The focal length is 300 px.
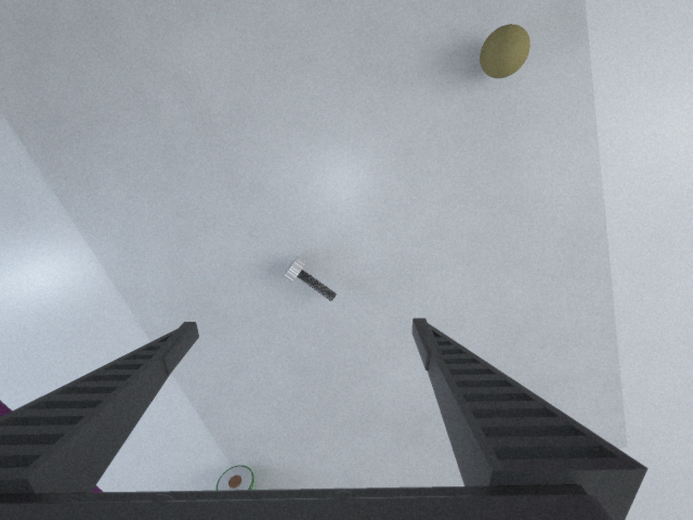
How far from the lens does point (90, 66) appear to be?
0.621 feet

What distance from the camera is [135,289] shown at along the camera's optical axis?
9.34 inches

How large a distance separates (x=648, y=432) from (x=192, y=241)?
0.43m

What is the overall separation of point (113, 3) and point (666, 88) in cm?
34.0

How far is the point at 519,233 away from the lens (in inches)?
8.62

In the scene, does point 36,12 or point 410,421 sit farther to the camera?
point 410,421

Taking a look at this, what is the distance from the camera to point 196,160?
0.21 meters

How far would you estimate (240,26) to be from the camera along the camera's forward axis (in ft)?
0.59

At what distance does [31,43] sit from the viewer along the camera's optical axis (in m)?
0.19

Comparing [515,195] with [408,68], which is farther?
[515,195]

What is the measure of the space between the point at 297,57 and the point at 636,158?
0.760 ft

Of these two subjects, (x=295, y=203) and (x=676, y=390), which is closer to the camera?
(x=295, y=203)

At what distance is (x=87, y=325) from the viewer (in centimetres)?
24.9

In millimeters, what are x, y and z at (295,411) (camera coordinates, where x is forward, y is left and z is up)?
(273, 46, -136)

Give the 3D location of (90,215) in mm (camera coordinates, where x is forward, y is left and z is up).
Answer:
(219, 185, 32)

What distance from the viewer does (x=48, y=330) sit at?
0.25 metres

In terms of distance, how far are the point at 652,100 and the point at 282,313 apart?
288mm

